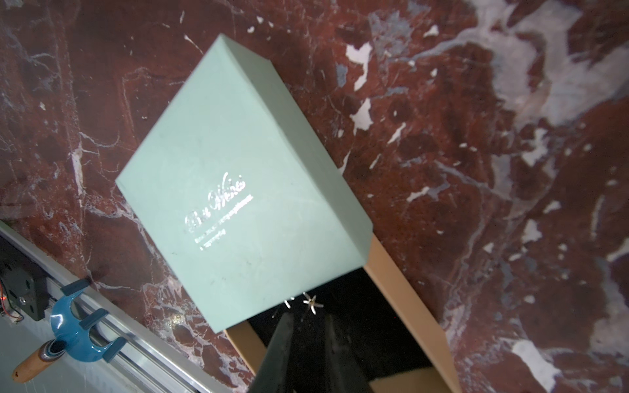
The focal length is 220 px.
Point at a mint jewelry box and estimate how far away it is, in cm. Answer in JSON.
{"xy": [230, 182], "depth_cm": 8.9}
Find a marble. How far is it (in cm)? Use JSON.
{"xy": [464, 104], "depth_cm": 8.8}
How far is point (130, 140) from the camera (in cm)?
15.2
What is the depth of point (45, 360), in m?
0.236
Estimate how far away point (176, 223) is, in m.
0.105
